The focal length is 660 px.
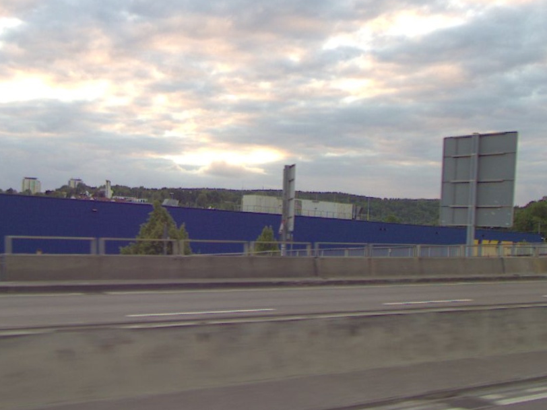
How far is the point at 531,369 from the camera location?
26.9 feet

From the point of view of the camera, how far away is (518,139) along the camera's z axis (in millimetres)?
27017

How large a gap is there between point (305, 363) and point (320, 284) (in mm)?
12210

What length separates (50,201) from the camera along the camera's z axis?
2156 inches

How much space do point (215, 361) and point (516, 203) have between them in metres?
23.4

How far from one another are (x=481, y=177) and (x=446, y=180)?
1.55 m

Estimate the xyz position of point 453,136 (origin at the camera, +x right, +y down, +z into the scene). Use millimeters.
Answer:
(7242, -2650, 28877)

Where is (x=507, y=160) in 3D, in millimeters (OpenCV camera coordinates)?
(8822, -1579, 27246)

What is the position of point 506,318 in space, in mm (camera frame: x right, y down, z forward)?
(2942, 1416, 9013)

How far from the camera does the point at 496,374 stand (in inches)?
307

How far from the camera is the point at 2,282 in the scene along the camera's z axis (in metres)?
13.8

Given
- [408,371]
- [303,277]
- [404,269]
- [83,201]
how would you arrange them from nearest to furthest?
[408,371] → [303,277] → [404,269] → [83,201]

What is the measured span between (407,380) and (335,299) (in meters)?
8.07

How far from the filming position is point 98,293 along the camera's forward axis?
1452 centimetres

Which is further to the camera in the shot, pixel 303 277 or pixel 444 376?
pixel 303 277

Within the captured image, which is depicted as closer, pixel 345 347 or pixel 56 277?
pixel 345 347

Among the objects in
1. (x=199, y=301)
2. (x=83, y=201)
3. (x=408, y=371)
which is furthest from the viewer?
(x=83, y=201)

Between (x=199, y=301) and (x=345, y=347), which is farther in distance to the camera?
(x=199, y=301)

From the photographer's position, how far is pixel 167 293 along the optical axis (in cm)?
1484

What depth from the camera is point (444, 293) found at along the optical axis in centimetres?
1793

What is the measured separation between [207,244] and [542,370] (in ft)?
195

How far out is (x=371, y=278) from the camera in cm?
2035

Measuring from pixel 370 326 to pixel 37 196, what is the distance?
51.0 m
